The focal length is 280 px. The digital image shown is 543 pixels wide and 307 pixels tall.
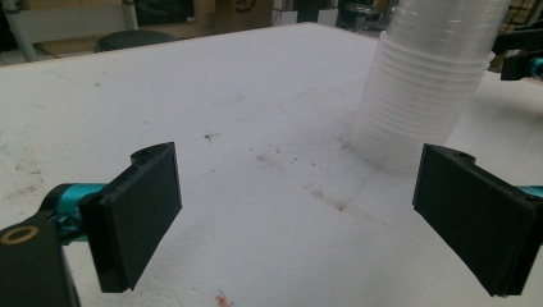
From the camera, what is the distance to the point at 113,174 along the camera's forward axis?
17.3 centimetres

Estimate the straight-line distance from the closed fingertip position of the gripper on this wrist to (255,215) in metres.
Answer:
0.058

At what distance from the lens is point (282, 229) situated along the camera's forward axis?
15.3cm

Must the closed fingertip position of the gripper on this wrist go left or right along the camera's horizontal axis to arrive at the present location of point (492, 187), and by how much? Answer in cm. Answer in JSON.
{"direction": "right", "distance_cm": 4.5}

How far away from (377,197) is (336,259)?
0.063 metres

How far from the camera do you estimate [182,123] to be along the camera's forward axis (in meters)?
0.236

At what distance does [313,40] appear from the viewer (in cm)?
60.5

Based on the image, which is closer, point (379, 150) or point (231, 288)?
point (231, 288)

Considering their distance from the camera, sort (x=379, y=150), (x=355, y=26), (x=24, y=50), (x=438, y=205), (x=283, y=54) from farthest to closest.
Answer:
(x=355, y=26), (x=24, y=50), (x=283, y=54), (x=379, y=150), (x=438, y=205)

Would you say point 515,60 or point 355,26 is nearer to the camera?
point 515,60

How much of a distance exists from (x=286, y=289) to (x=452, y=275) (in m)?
0.086

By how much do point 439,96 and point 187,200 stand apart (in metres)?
0.169

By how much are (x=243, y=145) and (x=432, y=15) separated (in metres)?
0.147

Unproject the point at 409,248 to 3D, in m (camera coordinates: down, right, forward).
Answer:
(0.053, 0.076, 0.151)

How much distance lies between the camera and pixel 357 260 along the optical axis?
14.1 centimetres

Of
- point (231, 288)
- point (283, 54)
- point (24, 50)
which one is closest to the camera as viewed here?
point (231, 288)

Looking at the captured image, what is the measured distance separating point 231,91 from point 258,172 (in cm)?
14.6

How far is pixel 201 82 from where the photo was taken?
320 mm

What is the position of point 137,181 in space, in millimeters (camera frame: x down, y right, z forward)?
(7, -34, 72)

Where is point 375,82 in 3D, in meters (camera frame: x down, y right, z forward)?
(-0.050, 0.075, 0.197)

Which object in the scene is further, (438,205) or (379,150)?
(379,150)

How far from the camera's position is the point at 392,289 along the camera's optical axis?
129 millimetres

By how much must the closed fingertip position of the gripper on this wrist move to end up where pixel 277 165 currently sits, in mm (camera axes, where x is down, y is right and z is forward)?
(3, -6, 88)

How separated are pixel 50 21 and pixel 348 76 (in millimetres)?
1519

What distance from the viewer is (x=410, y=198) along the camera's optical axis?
0.612ft

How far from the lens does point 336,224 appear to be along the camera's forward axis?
0.525ft

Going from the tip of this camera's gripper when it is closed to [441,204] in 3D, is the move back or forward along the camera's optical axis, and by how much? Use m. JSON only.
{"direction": "back", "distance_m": 0.023}
